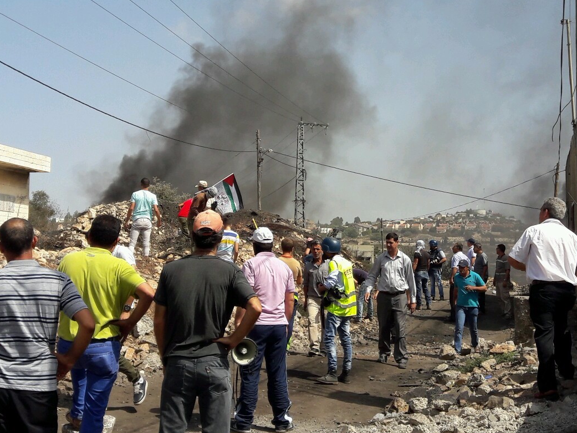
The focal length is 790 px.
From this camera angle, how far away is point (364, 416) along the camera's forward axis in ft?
27.5

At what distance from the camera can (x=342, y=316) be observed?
10.2m

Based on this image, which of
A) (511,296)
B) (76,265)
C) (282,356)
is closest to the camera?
(76,265)

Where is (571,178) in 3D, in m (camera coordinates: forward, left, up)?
(12.98, -4.67, 0.63)

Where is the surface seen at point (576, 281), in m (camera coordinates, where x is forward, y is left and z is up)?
(6.61, -2.41, -0.55)

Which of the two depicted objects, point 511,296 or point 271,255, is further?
point 511,296

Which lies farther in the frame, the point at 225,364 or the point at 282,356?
the point at 282,356

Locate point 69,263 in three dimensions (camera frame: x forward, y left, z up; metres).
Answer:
(5.19, 1.45, -0.31)

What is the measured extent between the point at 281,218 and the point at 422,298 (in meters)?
6.85

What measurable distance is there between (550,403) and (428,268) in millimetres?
14784

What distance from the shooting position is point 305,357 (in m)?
12.6

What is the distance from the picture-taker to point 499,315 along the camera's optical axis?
61.8 ft

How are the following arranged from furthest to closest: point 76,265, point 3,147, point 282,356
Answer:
1. point 3,147
2. point 282,356
3. point 76,265

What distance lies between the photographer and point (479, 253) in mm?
17454

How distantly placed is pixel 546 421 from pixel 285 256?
14.6ft

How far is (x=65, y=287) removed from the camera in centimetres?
410

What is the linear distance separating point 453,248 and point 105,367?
42.6ft

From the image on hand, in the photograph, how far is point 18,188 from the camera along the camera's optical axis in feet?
80.0

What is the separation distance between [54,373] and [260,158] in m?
35.6

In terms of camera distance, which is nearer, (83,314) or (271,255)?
(83,314)

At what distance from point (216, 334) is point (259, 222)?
69.6 ft

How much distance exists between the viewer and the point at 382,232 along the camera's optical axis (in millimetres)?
55615

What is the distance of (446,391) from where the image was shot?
852 centimetres
